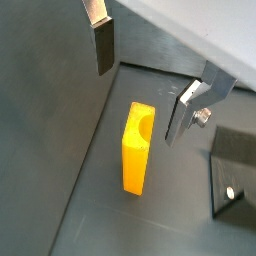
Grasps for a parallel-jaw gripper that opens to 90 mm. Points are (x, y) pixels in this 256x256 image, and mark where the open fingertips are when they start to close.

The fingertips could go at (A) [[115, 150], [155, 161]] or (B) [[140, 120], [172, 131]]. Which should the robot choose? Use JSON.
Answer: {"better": "A", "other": "finger_hits_object"}

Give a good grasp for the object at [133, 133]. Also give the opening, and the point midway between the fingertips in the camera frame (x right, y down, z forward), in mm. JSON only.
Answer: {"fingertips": [[118, 138], [157, 150]], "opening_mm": 51, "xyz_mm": [16, 14, 199]}

